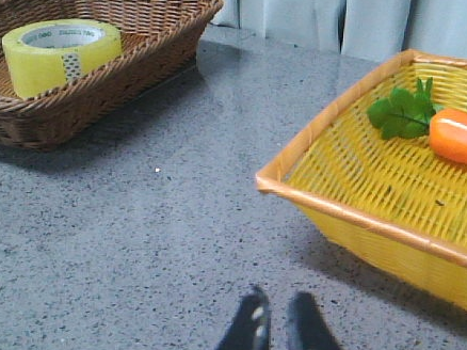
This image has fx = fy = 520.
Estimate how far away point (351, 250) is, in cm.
33.4
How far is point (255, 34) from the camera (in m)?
0.739
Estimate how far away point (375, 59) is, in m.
0.679
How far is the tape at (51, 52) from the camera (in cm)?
48.0
